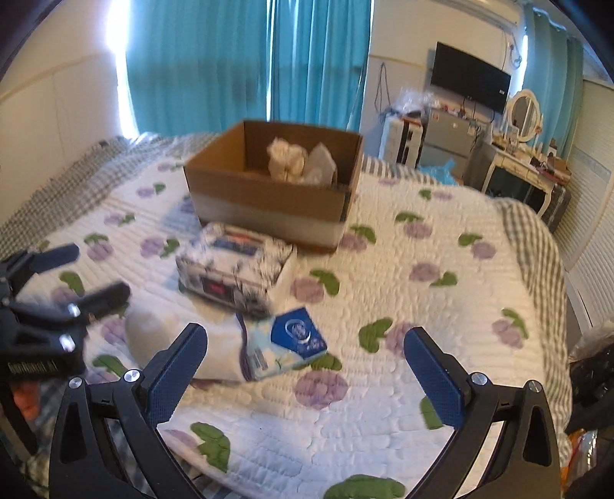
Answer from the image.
### Give me the direct distance from the surface at (313, 258) to the surface at (302, 395). (in inches) Roughly is fine. Leave out the unit.
7

### Give me the direct distance from the surface at (230, 292) to the surface at (234, 434). (in inches) Roughly is fine. Leave out the unit.
5

### Give me the direct distance from the surface at (412, 116) to the surface at (401, 400). (in inches) Roughly is fine. Leave out the unit.
72

### how far behind the surface at (234, 434), depth-wise, is the surface at (412, 116)? (in inches) Roughly is fine. Leave out the unit.
49

### I want to know how far the surface at (401, 400) is from the camera. (in inches) Roughly is fine. Leave out the unit.
7

